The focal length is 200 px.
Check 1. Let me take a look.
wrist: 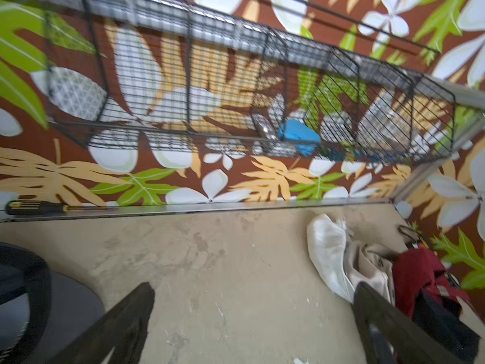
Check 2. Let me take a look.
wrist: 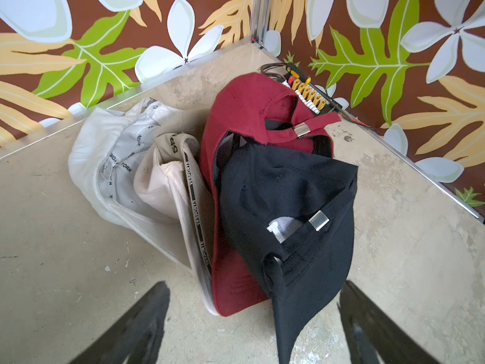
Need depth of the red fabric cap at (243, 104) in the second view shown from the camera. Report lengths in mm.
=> 201
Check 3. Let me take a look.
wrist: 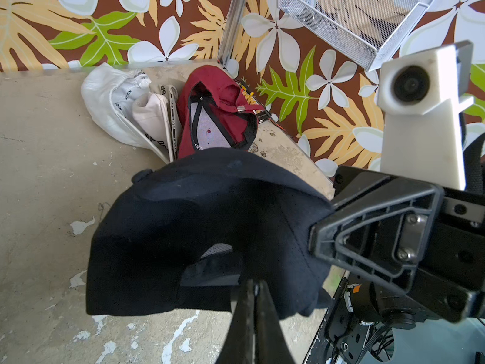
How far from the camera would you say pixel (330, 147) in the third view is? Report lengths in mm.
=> 639
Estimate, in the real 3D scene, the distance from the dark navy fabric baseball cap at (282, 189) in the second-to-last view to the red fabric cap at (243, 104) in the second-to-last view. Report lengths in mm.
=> 118
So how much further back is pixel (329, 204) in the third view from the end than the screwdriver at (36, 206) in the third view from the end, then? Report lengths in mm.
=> 224
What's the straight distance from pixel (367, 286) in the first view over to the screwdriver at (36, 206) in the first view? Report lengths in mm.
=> 608
